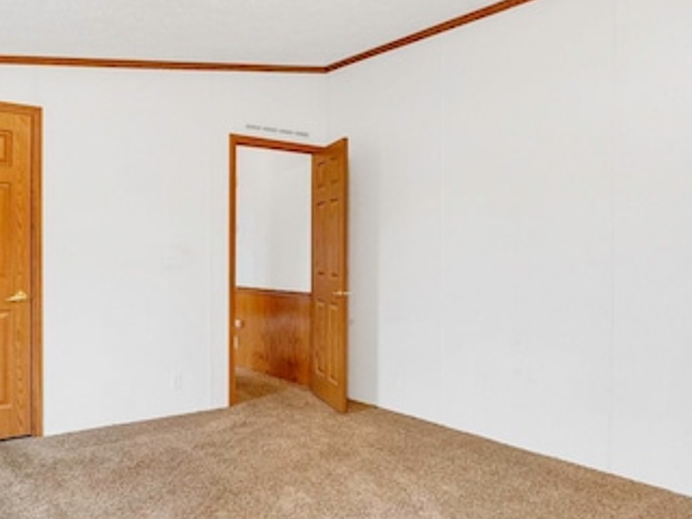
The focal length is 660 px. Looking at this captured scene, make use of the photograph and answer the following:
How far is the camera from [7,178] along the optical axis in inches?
178

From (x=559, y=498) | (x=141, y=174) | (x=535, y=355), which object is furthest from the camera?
(x=141, y=174)

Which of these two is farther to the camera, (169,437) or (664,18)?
(169,437)

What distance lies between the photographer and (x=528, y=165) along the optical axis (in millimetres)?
4131

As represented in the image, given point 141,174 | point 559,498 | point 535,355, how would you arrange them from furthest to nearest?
point 141,174
point 535,355
point 559,498

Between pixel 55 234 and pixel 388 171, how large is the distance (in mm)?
2493

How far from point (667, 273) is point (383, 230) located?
89.8 inches

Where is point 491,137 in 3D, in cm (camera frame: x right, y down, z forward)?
(98, -82, 437)

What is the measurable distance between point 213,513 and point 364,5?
3.03 m

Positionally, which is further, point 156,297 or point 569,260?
point 156,297

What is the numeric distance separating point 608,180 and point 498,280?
3.19ft

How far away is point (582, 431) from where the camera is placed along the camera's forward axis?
12.6 ft

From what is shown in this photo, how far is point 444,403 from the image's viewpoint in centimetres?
474

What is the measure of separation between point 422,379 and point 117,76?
3.20 metres

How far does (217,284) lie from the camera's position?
526cm

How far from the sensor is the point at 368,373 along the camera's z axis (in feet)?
17.7

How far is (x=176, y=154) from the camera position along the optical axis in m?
5.10

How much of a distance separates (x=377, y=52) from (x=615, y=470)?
3.42 meters

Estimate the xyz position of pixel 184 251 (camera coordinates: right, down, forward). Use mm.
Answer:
(-1253, -61, 5142)

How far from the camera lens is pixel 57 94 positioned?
4681 millimetres

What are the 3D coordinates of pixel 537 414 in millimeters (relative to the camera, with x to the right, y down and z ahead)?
(1191, 959, 4080)

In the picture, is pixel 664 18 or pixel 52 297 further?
pixel 52 297

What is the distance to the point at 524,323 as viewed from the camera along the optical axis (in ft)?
13.6
